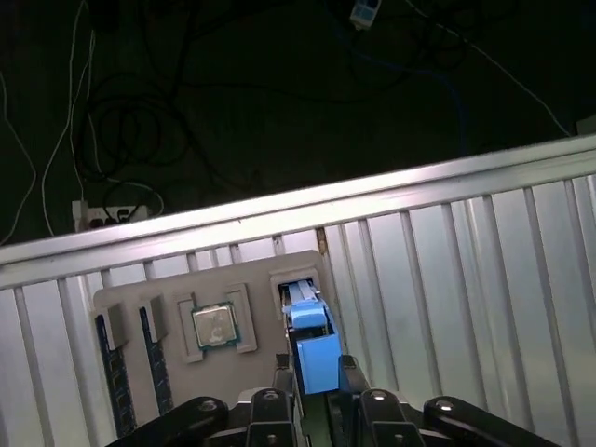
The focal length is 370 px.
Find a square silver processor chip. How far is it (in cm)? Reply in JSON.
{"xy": [214, 320], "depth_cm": 31.5}
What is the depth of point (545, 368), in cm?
34.5
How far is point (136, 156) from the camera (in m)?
1.16
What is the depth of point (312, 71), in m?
1.16
